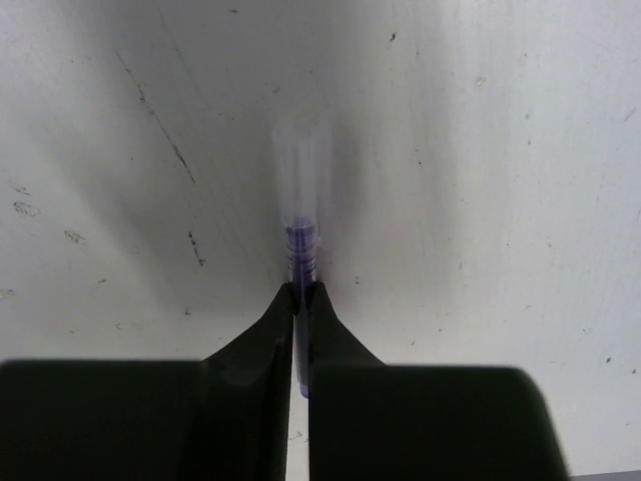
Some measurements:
Q: Does the camera see point x=584, y=27 from a shorter distance than the thin pen located at x=301, y=235? True or false?
A: true
Q: Who is nearer to the camera, point x=485, y=361 or point x=252, y=200?
A: point x=252, y=200
Q: I need to know: is point x=83, y=237 over 9 inches from the camera? True or false?
A: false
Q: depth of point x=122, y=173 relative to point x=594, y=17, how much more
A: around 1.0 inches
Q: What's the range from the camera to point x=83, y=100?
A: around 3.8 inches
Q: Can you estimate how far the thin pen located at x=301, y=235 is from point x=122, y=173?
A: around 2.2 inches
